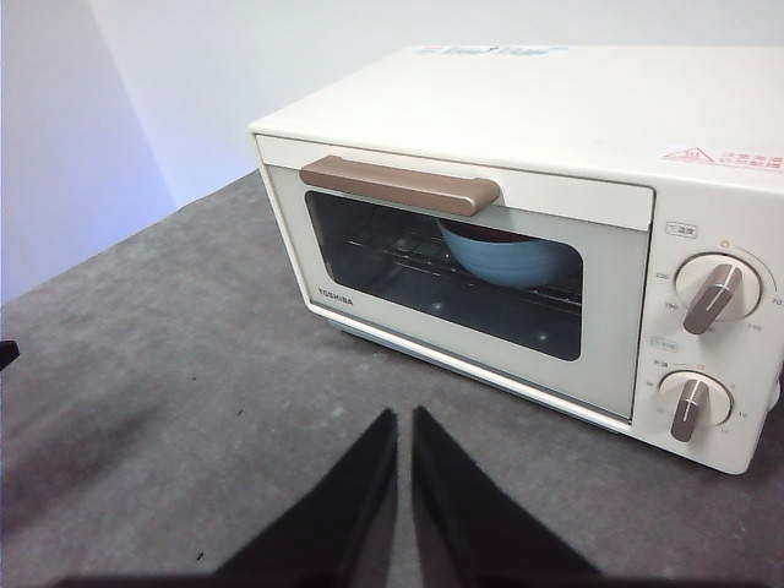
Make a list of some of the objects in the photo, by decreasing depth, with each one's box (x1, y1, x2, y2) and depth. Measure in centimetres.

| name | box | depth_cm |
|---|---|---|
| blue bowl | [437, 219, 581, 289] | 33.9 |
| white toaster oven | [251, 45, 784, 473] | 28.4 |

